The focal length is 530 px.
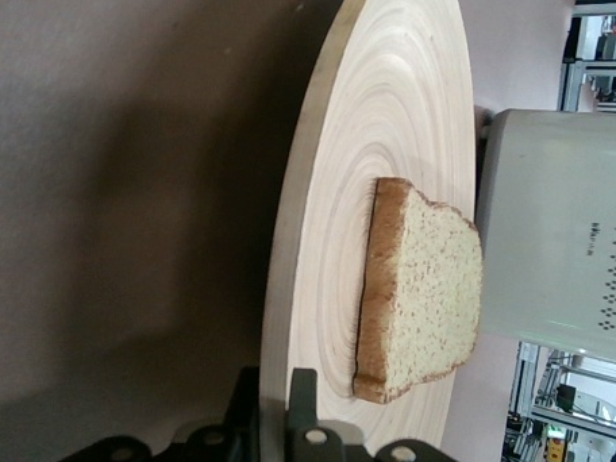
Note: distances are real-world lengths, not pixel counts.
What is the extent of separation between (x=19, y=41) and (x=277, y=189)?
12.3cm

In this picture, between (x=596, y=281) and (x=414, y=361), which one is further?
(x=596, y=281)

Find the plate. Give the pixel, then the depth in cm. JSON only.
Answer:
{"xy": [393, 95], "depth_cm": 26.5}

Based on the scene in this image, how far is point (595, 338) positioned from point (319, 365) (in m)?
0.404

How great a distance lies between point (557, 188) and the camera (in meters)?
0.512

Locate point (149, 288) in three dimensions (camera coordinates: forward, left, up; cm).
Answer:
(17.1, 5.2, -1.9)

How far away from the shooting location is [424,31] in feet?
0.887

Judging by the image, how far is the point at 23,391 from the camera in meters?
0.137

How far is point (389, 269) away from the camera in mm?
263

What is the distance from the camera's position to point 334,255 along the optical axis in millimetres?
233

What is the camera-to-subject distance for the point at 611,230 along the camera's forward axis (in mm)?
491

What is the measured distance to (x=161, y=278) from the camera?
17.5 cm

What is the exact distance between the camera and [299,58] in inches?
9.02

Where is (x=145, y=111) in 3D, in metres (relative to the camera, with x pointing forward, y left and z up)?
(0.159, 0.050, 0.037)

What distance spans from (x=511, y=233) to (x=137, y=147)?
466 mm

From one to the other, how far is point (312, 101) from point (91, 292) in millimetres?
85

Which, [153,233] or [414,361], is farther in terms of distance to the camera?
[414,361]

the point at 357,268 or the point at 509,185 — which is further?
the point at 509,185
